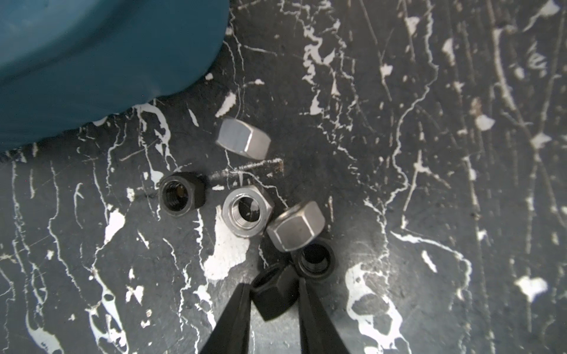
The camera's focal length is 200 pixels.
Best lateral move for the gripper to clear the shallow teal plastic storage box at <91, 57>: right.
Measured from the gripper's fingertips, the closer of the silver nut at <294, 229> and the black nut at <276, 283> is the black nut.
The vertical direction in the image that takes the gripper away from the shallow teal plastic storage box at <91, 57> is down.
